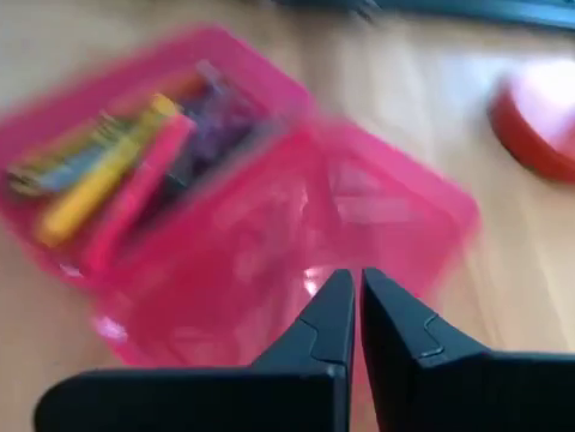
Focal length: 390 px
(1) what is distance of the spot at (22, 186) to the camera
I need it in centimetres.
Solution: 28.6 centimetres.
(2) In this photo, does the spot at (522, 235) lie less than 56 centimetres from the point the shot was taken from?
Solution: Yes.
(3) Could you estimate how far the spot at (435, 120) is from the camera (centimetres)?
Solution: 36.0 centimetres.
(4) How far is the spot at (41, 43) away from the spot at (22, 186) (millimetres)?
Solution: 160 millimetres.
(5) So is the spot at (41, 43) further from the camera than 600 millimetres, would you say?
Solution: No.
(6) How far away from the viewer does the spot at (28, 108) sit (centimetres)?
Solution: 32.7 centimetres.
